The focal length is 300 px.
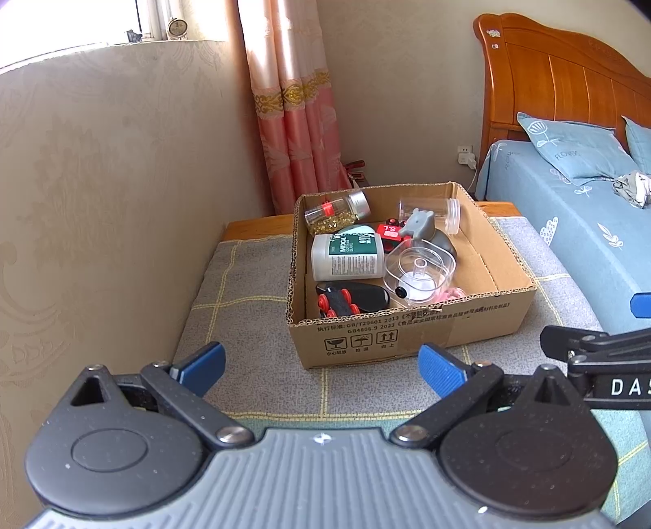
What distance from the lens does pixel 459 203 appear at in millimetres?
427

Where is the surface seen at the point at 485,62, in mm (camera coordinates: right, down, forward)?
(711, -915, 939)

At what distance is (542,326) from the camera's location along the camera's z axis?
0.979 feet

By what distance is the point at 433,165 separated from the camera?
4.616 ft

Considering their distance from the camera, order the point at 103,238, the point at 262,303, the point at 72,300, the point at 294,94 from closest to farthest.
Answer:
1. the point at 72,300
2. the point at 103,238
3. the point at 262,303
4. the point at 294,94

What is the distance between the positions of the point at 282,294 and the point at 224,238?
7.85 inches

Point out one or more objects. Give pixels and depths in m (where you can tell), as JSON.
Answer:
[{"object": "red-wheeled toy", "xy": [338, 301]}, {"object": "beige wall", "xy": [102, 204], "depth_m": 0.231}, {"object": "green label", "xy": [356, 245], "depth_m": 0.350}, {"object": "open cardboard box", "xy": [411, 338], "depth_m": 0.280}, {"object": "clear square container", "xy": [419, 273]}]

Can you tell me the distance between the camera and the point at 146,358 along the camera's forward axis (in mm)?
287

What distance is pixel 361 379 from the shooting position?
11.52 inches

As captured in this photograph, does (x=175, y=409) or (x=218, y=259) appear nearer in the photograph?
(x=175, y=409)

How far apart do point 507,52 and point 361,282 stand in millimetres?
1331

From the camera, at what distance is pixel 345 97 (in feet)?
3.96

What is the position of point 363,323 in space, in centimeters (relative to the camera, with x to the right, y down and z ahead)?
(3.6, 4.4, 25.9)

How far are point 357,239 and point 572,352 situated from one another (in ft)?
0.91

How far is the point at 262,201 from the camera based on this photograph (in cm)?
80.7

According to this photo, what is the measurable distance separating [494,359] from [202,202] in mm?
470

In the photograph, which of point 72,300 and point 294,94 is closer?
point 72,300

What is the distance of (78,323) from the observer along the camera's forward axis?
195 mm
